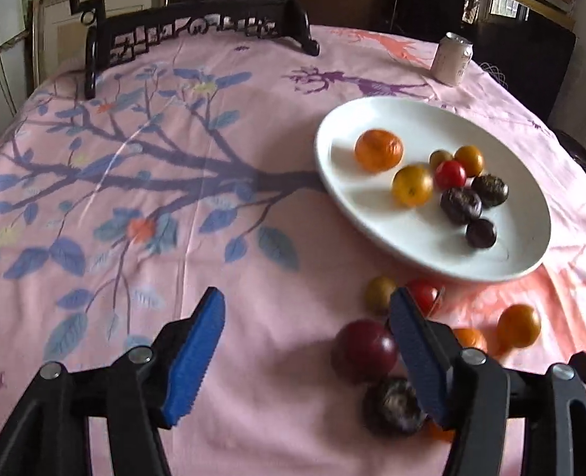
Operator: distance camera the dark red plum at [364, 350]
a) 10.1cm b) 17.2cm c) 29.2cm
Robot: b)
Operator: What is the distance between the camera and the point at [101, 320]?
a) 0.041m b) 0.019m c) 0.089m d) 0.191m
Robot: d)
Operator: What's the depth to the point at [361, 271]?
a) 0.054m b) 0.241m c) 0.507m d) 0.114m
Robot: b)
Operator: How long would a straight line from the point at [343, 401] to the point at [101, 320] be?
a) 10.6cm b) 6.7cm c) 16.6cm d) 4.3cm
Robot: c)
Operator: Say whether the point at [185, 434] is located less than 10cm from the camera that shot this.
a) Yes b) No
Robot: b)
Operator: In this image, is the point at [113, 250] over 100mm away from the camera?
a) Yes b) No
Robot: a)
